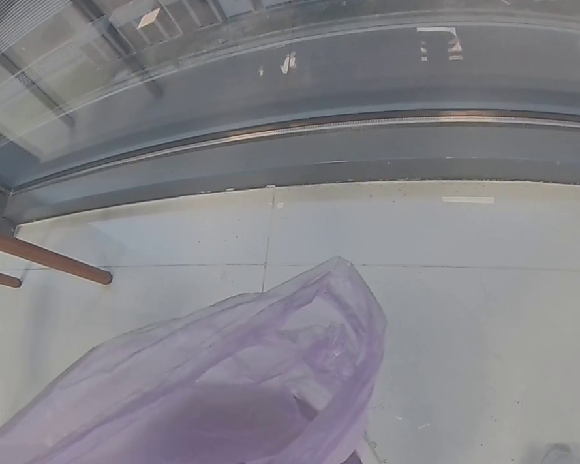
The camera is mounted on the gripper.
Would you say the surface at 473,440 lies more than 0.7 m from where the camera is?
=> No.
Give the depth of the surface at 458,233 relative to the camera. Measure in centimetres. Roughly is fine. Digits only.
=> 45
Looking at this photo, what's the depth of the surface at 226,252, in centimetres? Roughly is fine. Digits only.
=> 53
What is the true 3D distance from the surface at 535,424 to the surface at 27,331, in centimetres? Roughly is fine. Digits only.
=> 94
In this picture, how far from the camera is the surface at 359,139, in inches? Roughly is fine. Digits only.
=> 19
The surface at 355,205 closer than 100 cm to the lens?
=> Yes.
